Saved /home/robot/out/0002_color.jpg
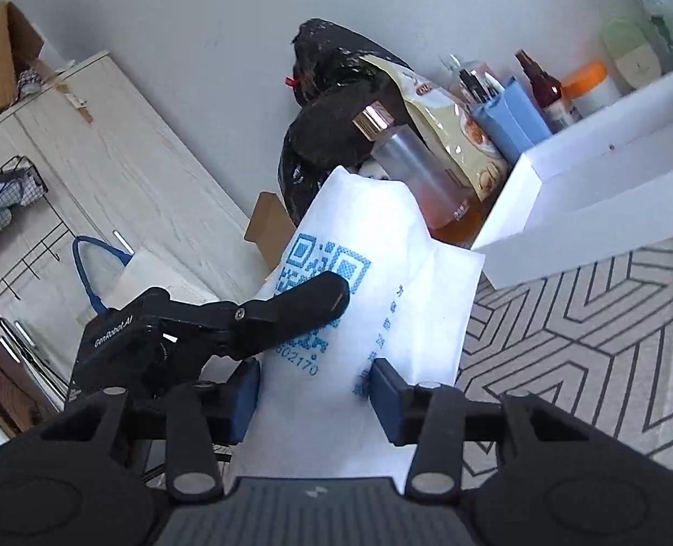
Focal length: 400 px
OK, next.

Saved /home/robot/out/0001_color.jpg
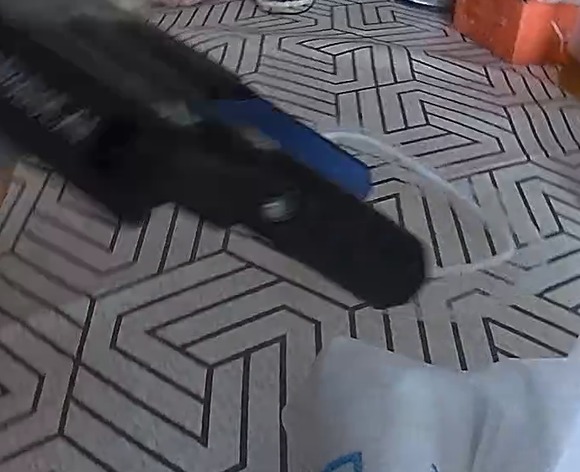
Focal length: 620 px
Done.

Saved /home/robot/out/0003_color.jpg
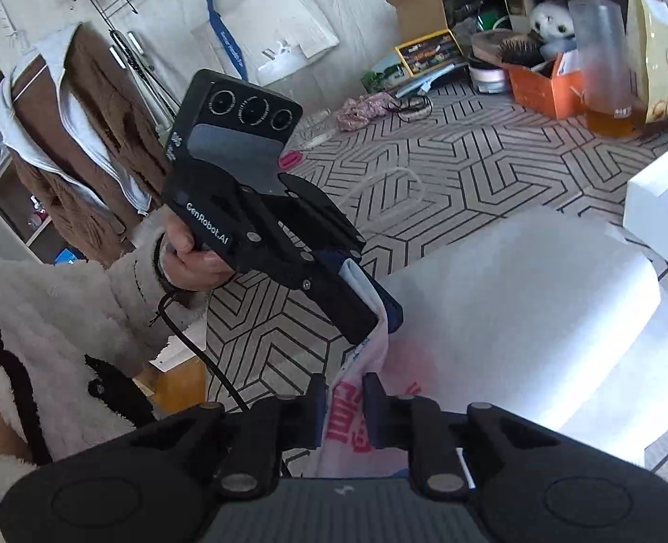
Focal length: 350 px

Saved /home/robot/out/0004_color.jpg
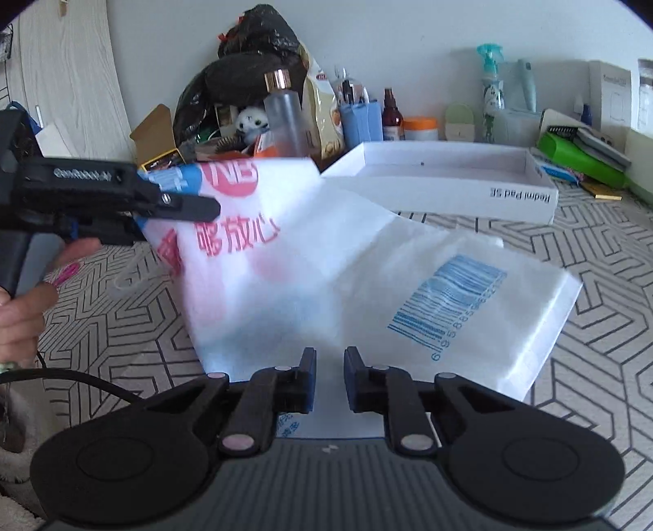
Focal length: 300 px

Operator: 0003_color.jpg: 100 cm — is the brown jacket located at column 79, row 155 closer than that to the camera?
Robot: Yes.
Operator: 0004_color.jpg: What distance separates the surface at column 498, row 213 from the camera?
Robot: 27.9 cm.
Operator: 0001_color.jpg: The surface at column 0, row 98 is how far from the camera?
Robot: 10.3 cm.
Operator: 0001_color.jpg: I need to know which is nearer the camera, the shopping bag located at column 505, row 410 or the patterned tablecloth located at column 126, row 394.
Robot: The shopping bag.
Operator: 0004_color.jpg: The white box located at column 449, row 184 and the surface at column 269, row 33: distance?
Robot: 49.9 cm.
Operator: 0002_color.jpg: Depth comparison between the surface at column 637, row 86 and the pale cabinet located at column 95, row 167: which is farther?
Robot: The pale cabinet located at column 95, row 167.
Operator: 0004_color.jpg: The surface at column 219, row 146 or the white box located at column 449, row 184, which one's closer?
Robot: The white box located at column 449, row 184.
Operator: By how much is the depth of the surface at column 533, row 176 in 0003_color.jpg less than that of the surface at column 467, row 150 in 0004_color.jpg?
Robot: 12.6 cm.
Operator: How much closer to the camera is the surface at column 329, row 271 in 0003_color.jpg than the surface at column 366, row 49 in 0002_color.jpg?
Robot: 38.3 cm.
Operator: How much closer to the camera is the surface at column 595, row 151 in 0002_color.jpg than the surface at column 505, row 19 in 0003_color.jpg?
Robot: 5.7 cm.
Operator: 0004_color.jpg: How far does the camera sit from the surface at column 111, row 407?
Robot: 17.3 cm.
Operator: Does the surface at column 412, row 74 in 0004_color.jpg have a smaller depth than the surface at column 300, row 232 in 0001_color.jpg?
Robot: No.
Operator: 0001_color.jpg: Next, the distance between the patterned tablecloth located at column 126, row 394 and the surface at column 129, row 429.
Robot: 1.6 cm.
